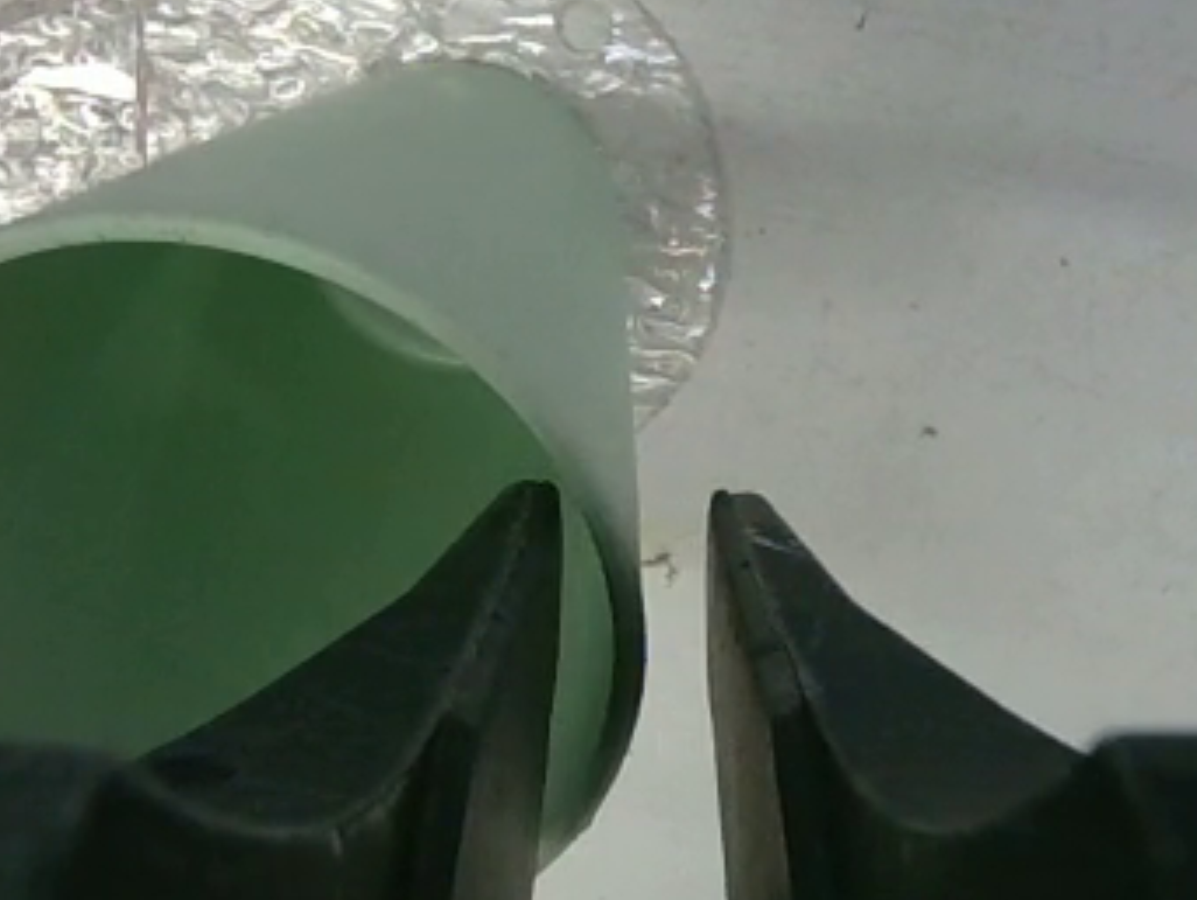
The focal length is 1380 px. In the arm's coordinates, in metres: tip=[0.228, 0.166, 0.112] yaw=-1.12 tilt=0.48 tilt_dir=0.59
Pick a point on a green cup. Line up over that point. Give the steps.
Green cup: pixel (152, 435)
Where the gripper would land: (627, 519)
Gap right in the picture: about -0.070 m
Gap up in the picture: about -0.012 m (as if seen from straight overhead; perspective puts the point's pixel above the landing spot)
Picture right, in the arm's axes = (cos(yaw), sin(yaw)) = (cos(-1.12), sin(-1.12)) = (0.436, -0.900)
Picture up, in the arm's axes = (-sin(yaw), cos(yaw)) = (0.900, 0.436)
Move = gap right * picture right + gap up * picture up = -0.070 * (0.436, -0.900) + (-0.012) * (0.900, 0.436) = (-0.041, 0.058) m
Goal = tip + move = (0.228, 0.166) + (-0.041, 0.058) = (0.187, 0.224) m
Distance to move = sqrt((-0.041)^2 + 0.058^2) = 0.071 m
Already lined up (within 0.02 m)? 0.071 >= 0.02, so no
